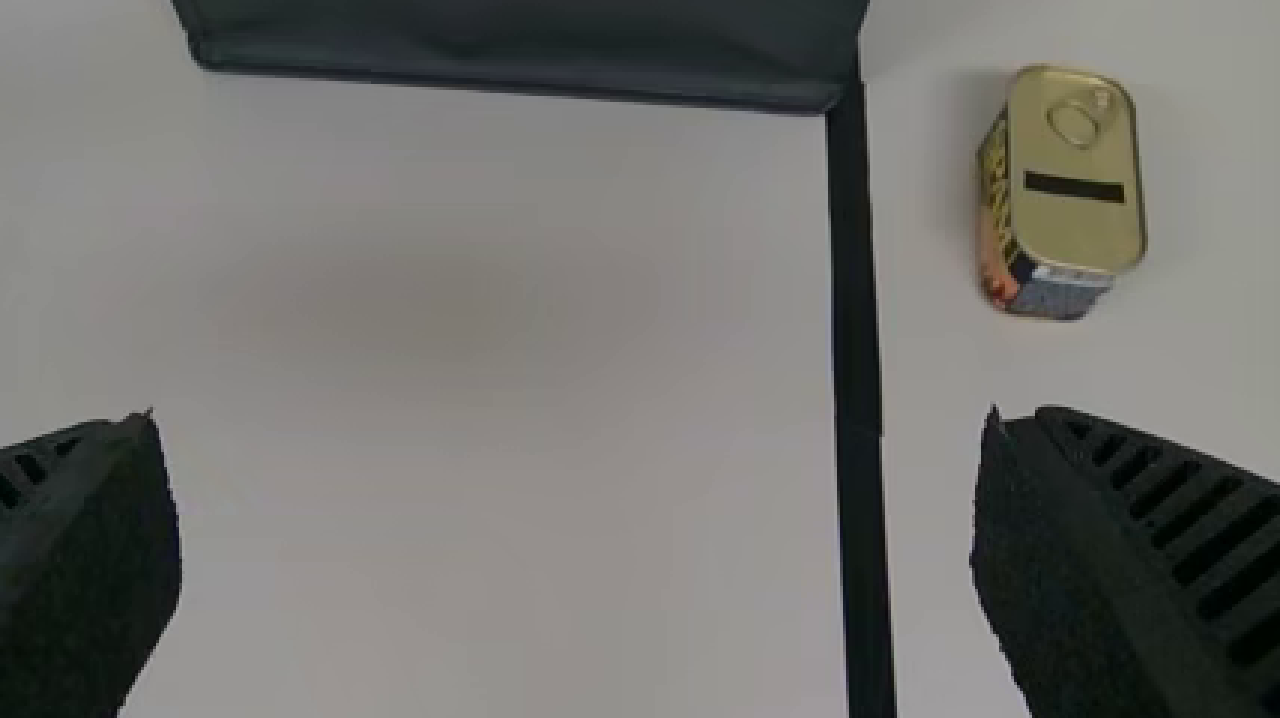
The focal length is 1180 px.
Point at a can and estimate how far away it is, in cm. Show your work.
Position in the image: (1060, 178)
Edges: (1063, 70), (1063, 318)
Span in the image = 318 - 70 = 248 px
Physical span ≈ 10.8 cm
Depth = focal length * physical span / span in the image = 1180 * 10.8 / 248 = 51.4 cm
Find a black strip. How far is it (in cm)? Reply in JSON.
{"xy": [853, 267], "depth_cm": 50.8}
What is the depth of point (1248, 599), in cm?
8.3
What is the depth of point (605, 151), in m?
0.53
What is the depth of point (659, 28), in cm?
50.4
